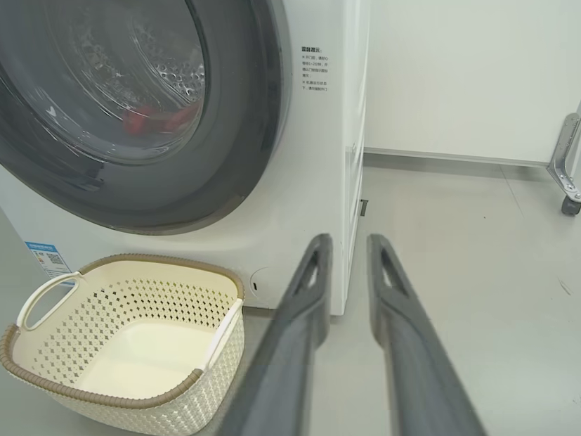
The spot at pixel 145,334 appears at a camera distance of 63.3 centimetres.
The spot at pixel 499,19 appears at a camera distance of 77.2 centimetres.
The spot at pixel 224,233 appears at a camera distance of 54.0 centimetres.
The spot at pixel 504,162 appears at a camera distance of 95.4 centimetres.
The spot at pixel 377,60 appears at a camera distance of 90.0 centimetres.
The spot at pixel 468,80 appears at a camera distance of 86.2 centimetres.
